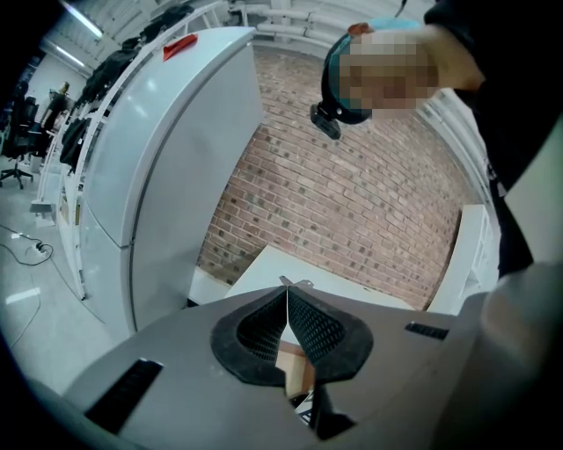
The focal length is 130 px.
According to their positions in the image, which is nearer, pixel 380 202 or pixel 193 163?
pixel 193 163

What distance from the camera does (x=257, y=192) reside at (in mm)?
801

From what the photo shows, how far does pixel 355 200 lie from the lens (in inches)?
31.29

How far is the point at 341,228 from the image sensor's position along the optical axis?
31.69 inches

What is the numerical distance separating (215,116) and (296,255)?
0.812m

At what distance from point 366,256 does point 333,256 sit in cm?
24.4

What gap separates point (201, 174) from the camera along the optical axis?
0.479m

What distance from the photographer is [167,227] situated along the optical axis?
0.409m

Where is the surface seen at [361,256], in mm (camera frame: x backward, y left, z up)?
(-812, -532, -228)

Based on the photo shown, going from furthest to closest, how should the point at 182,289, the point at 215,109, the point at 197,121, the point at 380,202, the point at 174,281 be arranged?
the point at 380,202
the point at 182,289
the point at 174,281
the point at 215,109
the point at 197,121

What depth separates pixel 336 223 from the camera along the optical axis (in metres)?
0.804

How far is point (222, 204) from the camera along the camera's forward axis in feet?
2.647

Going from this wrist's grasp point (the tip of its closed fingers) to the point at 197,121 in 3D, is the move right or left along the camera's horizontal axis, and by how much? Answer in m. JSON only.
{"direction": "left", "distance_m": 0.286}

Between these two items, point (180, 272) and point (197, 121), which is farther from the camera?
point (180, 272)

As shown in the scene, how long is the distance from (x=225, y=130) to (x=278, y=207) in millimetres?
499

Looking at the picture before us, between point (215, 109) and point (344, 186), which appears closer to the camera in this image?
point (215, 109)

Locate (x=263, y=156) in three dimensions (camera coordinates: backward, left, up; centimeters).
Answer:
(-78.8, 12.9, 42.7)

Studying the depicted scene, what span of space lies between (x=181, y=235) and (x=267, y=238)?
474 millimetres

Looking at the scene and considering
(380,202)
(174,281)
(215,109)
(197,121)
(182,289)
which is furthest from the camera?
(380,202)

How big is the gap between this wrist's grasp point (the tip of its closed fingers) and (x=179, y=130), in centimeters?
47.9

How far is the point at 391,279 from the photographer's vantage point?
817mm

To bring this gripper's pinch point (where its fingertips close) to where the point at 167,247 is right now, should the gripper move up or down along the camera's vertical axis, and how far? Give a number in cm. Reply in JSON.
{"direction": "down", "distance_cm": 4.9}

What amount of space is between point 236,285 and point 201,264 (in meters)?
0.723

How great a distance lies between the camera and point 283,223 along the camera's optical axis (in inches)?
31.83

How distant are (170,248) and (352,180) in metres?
1.061

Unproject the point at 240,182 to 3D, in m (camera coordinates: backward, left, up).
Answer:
(-0.799, 0.273, 0.257)

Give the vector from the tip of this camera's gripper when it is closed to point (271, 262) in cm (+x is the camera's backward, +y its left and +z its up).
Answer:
(-45.1, 6.2, -11.9)
